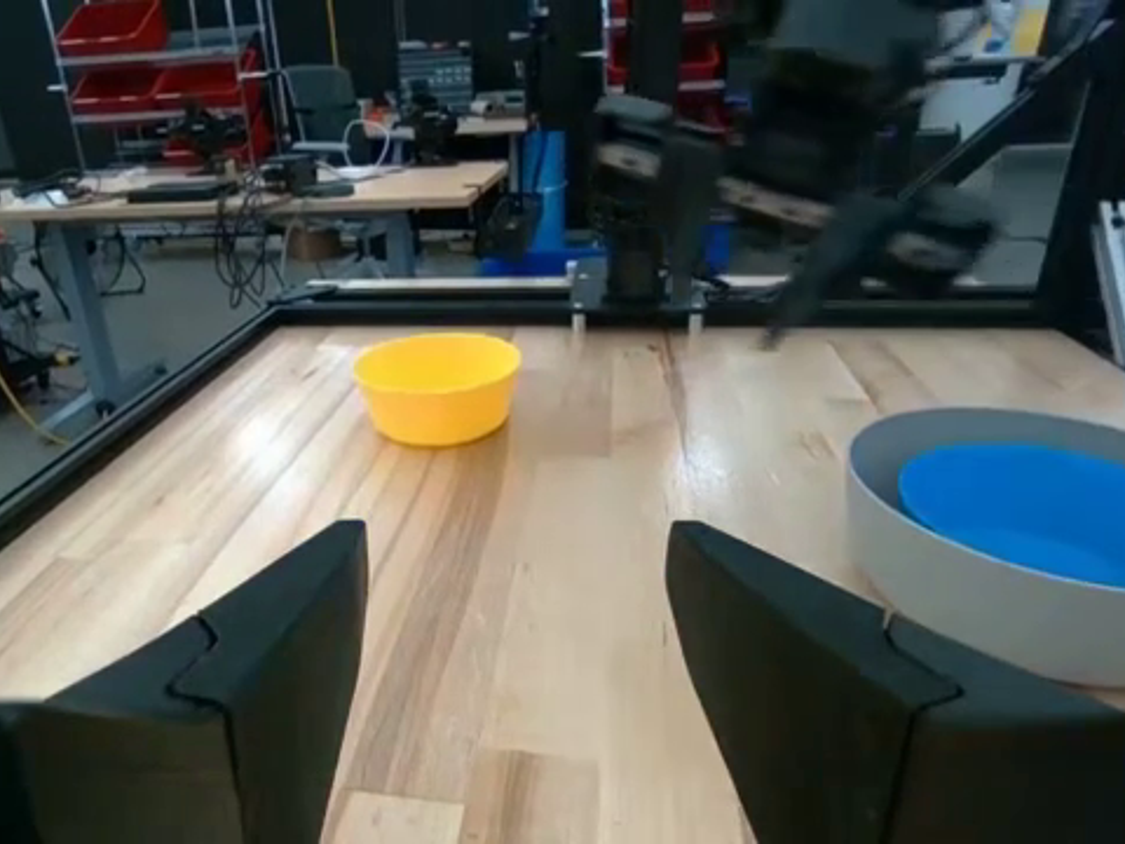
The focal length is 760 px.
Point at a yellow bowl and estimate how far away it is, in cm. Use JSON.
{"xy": [444, 409], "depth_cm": 51.5}
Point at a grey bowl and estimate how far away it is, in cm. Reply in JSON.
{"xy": [1091, 634], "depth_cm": 27.4}
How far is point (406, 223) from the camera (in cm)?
245.2
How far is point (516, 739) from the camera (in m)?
0.296
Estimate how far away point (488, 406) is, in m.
0.530
